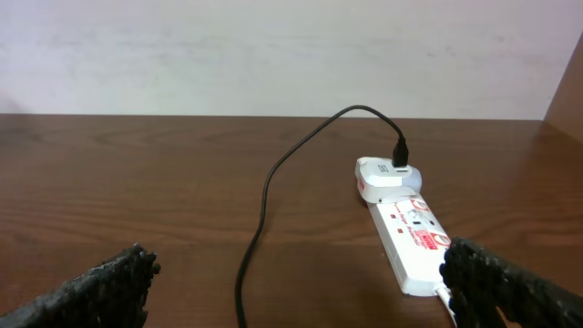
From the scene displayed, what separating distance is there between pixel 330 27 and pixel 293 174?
286mm

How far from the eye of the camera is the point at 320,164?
46.0cm

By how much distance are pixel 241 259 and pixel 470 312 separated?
0.810 feet

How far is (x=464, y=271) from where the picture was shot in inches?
3.29

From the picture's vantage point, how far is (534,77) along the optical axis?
1.904ft

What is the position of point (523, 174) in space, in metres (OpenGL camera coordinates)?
(0.355, -0.018, -0.443)

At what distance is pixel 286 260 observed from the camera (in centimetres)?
30.1

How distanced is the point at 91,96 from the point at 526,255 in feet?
2.436

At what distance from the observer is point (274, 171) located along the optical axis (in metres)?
0.414

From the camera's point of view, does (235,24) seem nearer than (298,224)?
No

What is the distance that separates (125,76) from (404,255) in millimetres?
576

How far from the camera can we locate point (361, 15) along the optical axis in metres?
0.521

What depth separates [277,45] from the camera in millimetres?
545

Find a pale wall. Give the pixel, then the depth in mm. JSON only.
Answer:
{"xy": [272, 55], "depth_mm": 555}

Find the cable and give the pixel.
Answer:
(264, 200)

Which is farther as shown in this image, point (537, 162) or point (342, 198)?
point (537, 162)

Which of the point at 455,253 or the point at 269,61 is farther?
the point at 269,61

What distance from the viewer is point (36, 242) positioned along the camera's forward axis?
316mm

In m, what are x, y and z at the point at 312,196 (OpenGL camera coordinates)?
(0.032, -0.045, -0.392)
